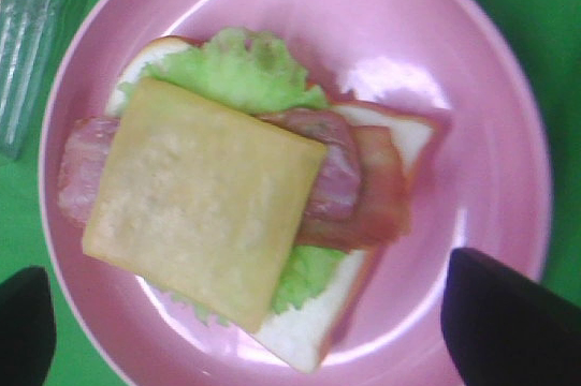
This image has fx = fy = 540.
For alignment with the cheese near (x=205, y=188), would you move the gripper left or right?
Left
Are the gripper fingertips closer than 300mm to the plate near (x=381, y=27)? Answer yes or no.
Yes
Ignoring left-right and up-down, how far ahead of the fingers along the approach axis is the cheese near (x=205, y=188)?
101mm
